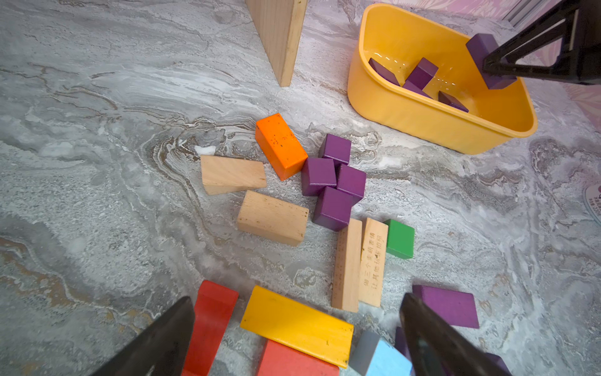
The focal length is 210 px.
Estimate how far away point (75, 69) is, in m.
0.232
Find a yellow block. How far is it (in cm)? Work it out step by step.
Location: (282, 320)
Endpoints: (247, 305), (349, 347)
Size in the image = √((349 - 247)² + (347 - 305)²) = 110 px
Actual size ≈ 8.9 cm
Depth = focal length × actual size / size in the image = 210 × 8.9 / 110 = 17.0 cm
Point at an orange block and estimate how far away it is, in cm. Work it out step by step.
Location: (282, 149)
Endpoints: (265, 154), (294, 136)
Size in the image = √((294 - 265)² + (154 - 136)²) = 34 px
Actual size ≈ 3.7 cm
Depth = focal length × actual size / size in the image = 210 × 3.7 / 34 = 22.9 cm
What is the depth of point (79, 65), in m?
0.235
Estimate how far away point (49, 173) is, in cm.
18.8
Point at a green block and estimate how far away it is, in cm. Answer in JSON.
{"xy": [401, 232], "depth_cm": 22.3}
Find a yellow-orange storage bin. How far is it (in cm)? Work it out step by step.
Location: (399, 38)
Endpoints: (425, 139), (463, 34)
Size in the image = √((463 - 425)² + (139 - 34)²) = 112 px
Actual size ≈ 16.8 cm
Depth = focal length × actual size / size in the image = 210 × 16.8 / 112 = 31.5 cm
